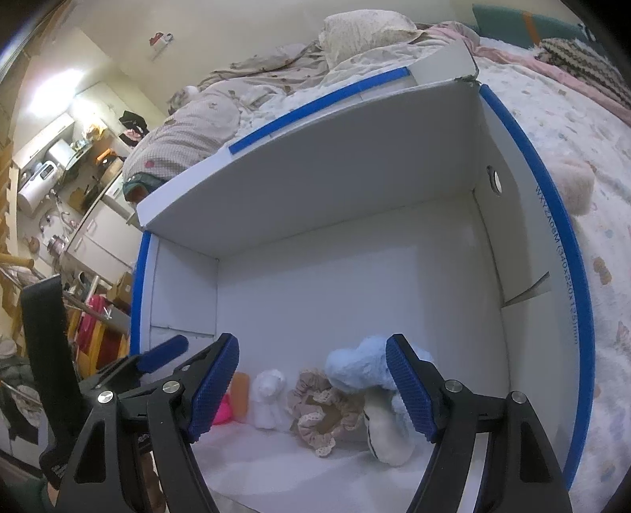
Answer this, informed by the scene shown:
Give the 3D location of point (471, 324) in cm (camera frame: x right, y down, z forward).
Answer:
(12.5, 5.2, 16.1)

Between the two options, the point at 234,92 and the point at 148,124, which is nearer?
the point at 234,92

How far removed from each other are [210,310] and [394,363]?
0.26m

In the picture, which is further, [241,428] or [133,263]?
[133,263]

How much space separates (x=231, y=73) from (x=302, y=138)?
4.779 feet

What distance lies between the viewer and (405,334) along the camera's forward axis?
0.607 ft

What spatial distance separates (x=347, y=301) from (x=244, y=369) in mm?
144

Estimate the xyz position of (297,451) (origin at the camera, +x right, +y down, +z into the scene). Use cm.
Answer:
(-1.5, 16.4, 15.8)

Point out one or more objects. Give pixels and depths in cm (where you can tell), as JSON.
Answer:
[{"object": "fluffy light-blue scrunchie", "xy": [356, 367], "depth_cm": 14.1}, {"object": "beige frilly scrunchie", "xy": [320, 412], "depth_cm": 17.4}, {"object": "white flowery bedspread", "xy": [575, 130]}]

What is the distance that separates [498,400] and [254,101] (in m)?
1.12

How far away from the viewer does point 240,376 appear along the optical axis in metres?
0.24

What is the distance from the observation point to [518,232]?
0.11m

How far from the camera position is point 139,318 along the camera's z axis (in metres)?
0.20

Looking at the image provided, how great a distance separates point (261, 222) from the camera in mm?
247

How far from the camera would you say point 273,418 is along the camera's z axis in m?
0.21

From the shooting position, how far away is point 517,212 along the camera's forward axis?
10.9cm

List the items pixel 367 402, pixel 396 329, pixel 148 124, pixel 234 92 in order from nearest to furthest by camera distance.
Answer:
pixel 367 402, pixel 396 329, pixel 234 92, pixel 148 124

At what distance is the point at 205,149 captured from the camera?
592 mm
